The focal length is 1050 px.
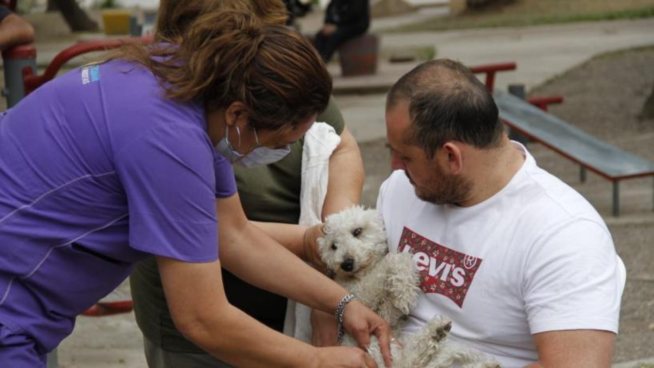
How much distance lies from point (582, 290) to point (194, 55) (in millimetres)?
1088

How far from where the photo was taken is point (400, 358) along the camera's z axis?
9.24ft

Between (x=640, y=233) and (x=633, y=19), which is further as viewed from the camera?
(x=633, y=19)

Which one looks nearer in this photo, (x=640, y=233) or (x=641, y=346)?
(x=641, y=346)

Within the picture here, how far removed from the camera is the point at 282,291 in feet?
10.2

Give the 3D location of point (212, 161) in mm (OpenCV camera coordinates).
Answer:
(-271, -53, 2508)

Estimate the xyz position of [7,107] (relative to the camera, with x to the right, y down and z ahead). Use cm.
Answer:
(-145, -35, 480)

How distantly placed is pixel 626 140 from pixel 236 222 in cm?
802

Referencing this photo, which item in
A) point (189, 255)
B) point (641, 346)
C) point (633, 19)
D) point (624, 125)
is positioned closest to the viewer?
point (189, 255)

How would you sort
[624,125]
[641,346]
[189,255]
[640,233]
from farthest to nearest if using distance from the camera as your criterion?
1. [624,125]
2. [640,233]
3. [641,346]
4. [189,255]

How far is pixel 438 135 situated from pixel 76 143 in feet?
2.96

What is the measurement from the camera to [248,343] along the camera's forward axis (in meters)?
2.61

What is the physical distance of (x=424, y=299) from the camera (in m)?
2.93

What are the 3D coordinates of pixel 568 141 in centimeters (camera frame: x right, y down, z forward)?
(188, -33, 823)

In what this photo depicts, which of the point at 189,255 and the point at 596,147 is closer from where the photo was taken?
the point at 189,255

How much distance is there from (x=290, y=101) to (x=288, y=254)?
2.47ft

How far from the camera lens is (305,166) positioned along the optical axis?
3324 millimetres

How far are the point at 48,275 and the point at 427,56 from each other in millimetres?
14047

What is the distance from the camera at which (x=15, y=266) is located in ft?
8.20

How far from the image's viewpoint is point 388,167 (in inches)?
375

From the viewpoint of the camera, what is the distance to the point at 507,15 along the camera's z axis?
78.6 ft

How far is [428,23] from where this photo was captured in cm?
2380

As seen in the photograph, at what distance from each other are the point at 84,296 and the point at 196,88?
0.62m
